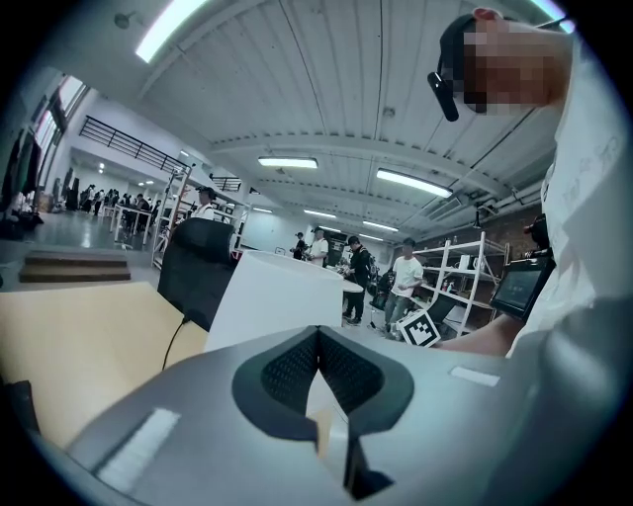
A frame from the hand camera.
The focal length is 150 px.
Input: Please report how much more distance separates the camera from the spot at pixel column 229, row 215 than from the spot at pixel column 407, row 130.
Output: 186 cm
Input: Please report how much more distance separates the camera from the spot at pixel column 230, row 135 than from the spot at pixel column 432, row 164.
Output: 69 cm
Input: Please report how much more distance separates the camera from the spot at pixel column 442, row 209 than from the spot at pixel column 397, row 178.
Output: 60 cm
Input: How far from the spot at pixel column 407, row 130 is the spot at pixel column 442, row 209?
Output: 201 cm
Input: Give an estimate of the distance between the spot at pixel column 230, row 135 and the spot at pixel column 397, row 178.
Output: 319 cm
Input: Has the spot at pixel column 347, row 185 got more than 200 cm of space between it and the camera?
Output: Yes
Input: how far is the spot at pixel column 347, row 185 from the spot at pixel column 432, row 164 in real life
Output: 215 cm
